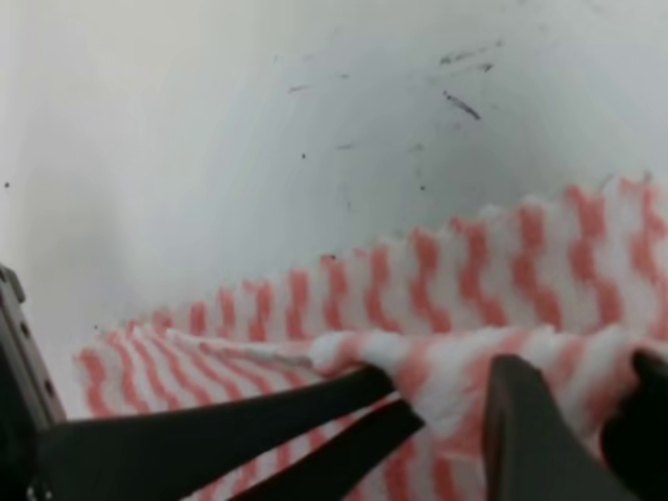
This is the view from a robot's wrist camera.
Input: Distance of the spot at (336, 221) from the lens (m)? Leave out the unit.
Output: 0.189
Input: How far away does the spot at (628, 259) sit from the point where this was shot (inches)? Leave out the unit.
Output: 5.8
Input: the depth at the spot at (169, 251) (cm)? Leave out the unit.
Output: 22.0
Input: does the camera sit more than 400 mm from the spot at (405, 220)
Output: no
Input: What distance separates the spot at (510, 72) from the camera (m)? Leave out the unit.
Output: 0.166
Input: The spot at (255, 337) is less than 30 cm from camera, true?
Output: yes
